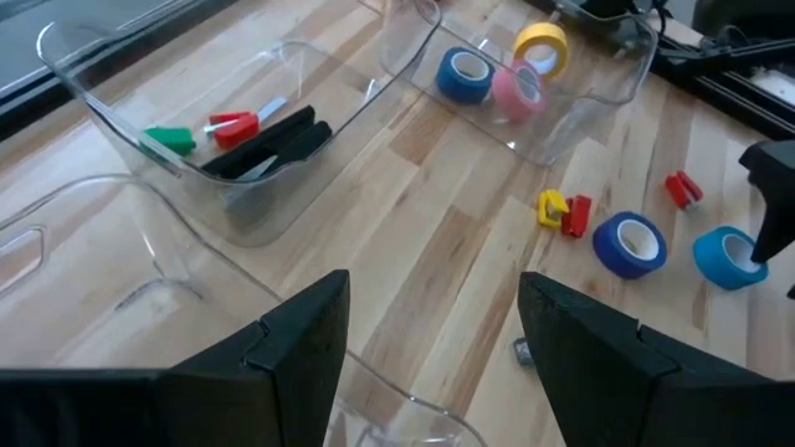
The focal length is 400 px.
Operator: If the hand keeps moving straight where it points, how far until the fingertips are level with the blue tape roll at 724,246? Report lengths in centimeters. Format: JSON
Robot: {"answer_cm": 28.8}
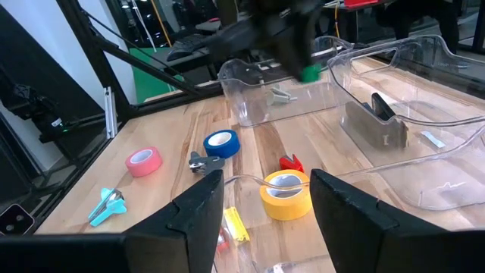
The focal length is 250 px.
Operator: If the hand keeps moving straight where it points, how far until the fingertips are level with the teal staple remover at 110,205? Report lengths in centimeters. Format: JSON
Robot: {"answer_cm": 20.2}
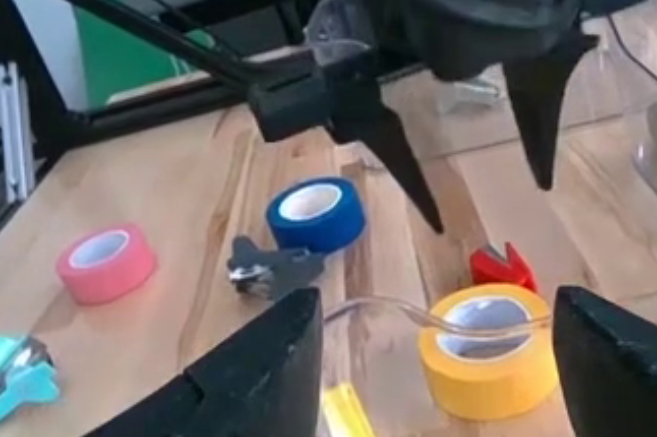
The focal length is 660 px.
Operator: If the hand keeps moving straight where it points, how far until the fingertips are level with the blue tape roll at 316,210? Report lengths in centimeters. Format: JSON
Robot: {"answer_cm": 31.3}
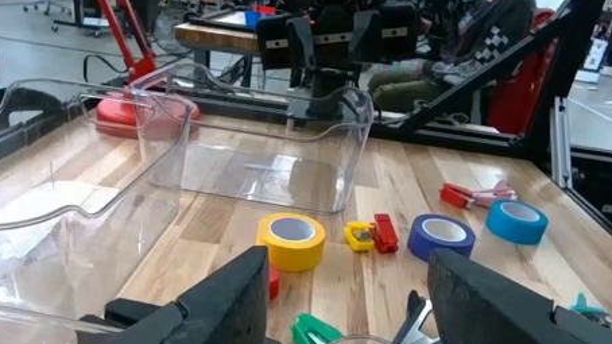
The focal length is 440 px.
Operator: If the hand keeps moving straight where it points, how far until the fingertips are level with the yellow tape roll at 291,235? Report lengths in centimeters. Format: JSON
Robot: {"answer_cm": 25.4}
